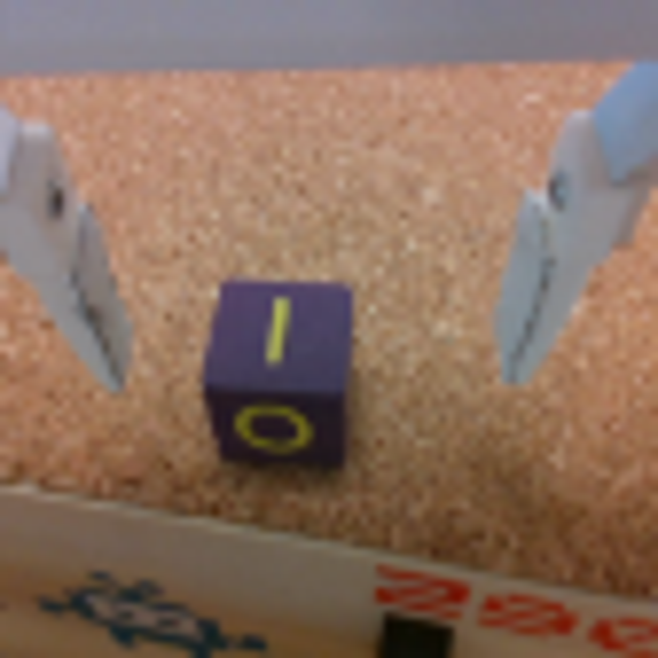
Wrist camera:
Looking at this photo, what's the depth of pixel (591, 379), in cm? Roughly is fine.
24cm
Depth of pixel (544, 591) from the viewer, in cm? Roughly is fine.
20cm
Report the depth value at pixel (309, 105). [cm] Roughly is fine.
32cm
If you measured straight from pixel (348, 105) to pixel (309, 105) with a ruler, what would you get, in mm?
15mm
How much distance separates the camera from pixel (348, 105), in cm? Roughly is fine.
31cm
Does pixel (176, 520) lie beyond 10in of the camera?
No
